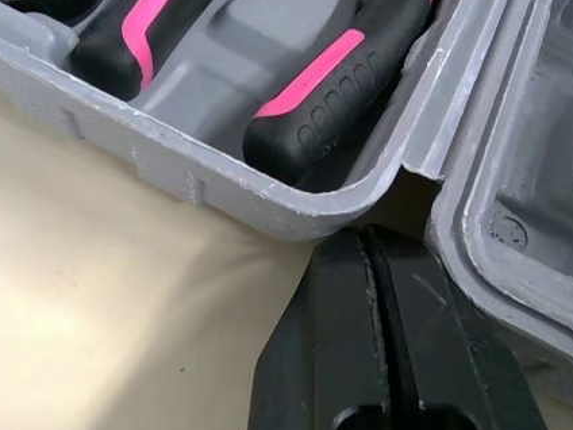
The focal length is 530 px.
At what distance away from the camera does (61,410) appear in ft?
0.281

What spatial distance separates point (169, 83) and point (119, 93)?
1.3 centimetres

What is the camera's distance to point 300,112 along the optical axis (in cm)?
8.4

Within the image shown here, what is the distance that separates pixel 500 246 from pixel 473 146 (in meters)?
0.017

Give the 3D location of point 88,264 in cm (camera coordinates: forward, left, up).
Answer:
(9.5, 3.4, -0.9)

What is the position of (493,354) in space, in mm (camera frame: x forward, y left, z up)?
(62, -25, -17)

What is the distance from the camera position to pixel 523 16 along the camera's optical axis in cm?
10.3

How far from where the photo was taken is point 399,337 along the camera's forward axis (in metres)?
0.062

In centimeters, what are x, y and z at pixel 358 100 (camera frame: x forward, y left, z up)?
(9.0, -1.3, 1.9)

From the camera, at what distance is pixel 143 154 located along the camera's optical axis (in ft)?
0.284

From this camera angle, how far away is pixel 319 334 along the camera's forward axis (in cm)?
6.3

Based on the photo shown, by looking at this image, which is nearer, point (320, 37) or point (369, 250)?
point (369, 250)

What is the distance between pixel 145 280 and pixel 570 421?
78mm

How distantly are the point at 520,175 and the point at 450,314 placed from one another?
0.172 ft

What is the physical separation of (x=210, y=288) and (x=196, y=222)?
1.2cm

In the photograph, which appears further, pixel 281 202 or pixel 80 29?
pixel 80 29

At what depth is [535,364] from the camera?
83 millimetres

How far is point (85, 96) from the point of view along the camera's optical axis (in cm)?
8.1

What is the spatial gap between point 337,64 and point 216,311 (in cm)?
4.7

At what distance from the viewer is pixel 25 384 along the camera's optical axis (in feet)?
0.285
